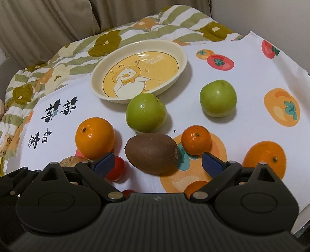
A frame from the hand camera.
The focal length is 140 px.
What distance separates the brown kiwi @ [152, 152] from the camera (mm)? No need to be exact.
156
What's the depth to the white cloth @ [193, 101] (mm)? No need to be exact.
226
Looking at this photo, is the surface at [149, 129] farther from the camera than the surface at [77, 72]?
No.
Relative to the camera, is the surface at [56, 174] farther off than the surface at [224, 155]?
No.
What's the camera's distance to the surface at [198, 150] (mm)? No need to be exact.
163
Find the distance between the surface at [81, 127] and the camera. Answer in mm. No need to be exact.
178
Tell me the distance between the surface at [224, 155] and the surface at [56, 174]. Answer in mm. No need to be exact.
180
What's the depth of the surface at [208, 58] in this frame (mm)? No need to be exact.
284
